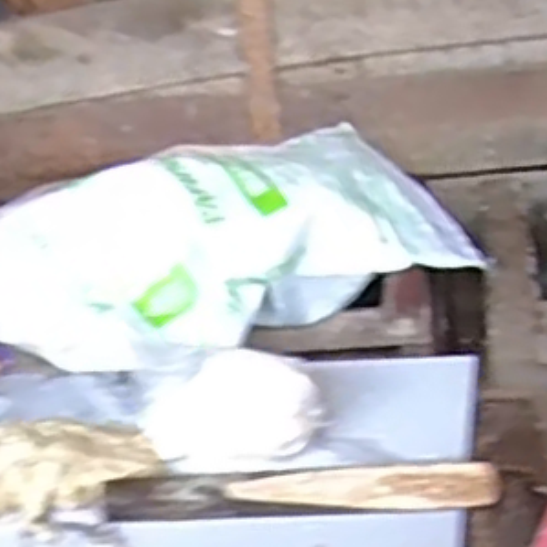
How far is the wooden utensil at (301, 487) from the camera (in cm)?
82.5
